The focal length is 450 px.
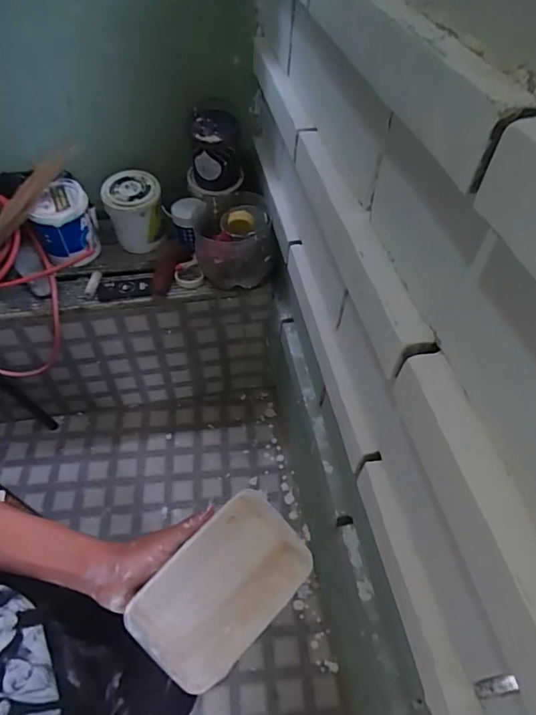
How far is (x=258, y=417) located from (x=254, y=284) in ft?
1.91

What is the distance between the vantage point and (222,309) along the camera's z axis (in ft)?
4.73

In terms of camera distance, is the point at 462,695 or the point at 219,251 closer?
the point at 462,695

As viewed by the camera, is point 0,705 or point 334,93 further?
point 334,93

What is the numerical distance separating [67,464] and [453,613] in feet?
4.44

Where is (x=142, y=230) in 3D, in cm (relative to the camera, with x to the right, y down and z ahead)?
(-38.2, -38.6, 137.4)

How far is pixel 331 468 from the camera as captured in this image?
1057 millimetres

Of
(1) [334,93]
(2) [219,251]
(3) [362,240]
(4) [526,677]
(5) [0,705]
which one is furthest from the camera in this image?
(2) [219,251]

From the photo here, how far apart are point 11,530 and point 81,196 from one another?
3.747 ft

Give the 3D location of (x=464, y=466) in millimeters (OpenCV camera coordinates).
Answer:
(206, 114, 474)

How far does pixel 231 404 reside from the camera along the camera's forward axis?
1.79 metres

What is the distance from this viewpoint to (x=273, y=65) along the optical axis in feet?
3.85

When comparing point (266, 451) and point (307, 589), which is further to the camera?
point (266, 451)

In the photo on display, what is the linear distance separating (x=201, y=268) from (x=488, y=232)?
102.4 cm

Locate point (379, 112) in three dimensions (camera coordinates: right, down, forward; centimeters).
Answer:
(21.0, -45.9, 84.9)

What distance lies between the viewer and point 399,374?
60.5cm

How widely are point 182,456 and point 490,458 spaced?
1.31 m

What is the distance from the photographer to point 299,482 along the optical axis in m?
1.60

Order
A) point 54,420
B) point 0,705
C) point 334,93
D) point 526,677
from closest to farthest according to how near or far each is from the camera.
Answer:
1. point 0,705
2. point 526,677
3. point 334,93
4. point 54,420

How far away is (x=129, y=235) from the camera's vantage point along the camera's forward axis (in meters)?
1.41

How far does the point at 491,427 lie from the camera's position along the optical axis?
1.571 feet

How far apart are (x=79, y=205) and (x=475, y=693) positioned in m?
1.41

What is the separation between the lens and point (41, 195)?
1.30 metres
